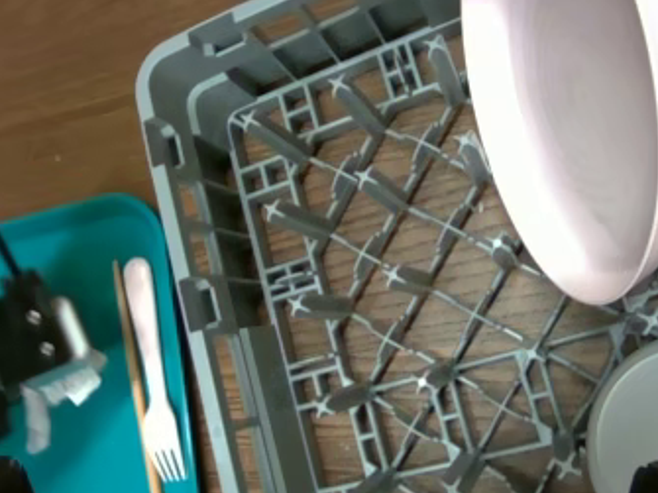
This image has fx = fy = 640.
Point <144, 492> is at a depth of 44 centimeters.
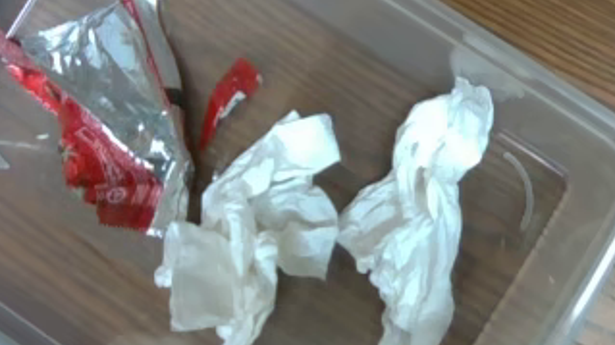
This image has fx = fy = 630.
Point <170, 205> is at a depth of 31 centimeters.
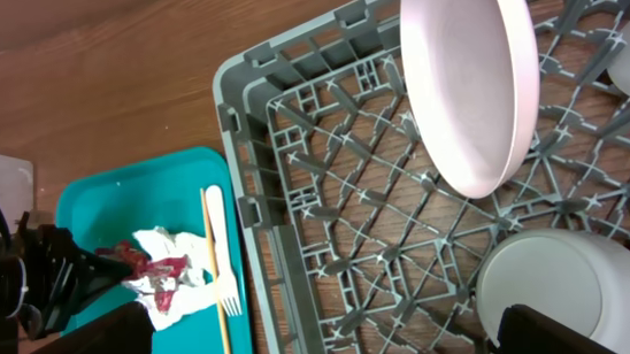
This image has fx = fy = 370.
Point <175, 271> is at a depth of 44 centimeters.
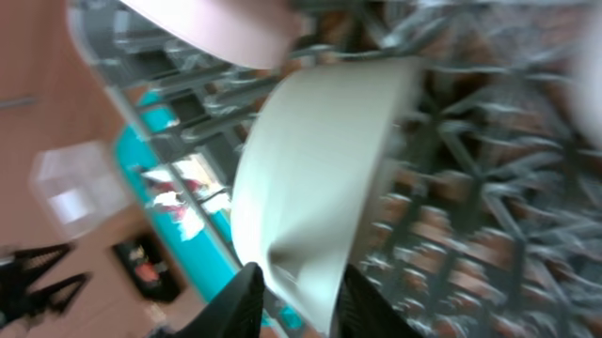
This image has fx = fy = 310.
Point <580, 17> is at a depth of 15 centimeters.
